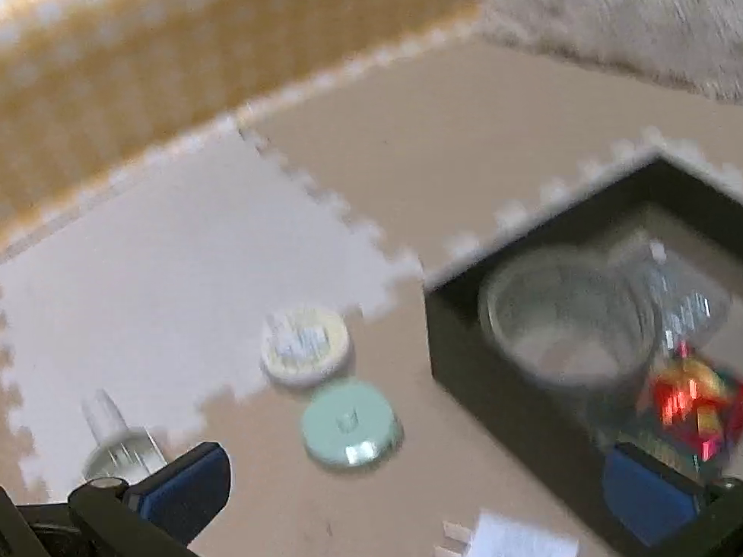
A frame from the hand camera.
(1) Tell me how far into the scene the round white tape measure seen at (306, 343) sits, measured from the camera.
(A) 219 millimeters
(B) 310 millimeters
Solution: B
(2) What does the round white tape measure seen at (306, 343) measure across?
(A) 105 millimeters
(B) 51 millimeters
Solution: B
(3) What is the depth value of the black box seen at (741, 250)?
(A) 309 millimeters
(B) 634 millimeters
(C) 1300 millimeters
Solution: A
